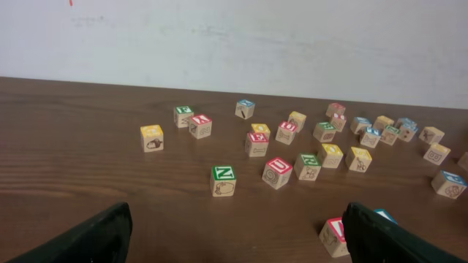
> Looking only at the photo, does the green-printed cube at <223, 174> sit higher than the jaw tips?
Yes.
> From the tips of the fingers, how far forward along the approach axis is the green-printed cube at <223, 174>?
The green-printed cube at <223, 174>: 0.184 m.
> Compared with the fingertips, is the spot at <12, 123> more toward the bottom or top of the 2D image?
The spot at <12, 123> is closer to the top edge than the fingertips.
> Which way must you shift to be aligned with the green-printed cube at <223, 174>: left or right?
Easy: left.
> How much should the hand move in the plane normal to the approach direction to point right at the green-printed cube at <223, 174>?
Move the gripper 0.016 m to the left and 0.115 m down.
